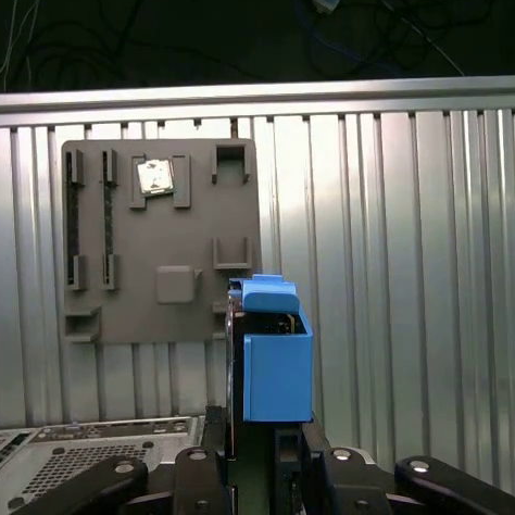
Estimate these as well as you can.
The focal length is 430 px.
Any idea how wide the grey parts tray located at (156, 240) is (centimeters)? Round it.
20
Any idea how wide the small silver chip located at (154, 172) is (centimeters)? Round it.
3
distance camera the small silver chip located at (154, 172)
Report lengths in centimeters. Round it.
45
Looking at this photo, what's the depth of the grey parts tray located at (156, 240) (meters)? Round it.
0.46
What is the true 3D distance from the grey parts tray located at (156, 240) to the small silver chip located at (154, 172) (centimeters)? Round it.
7
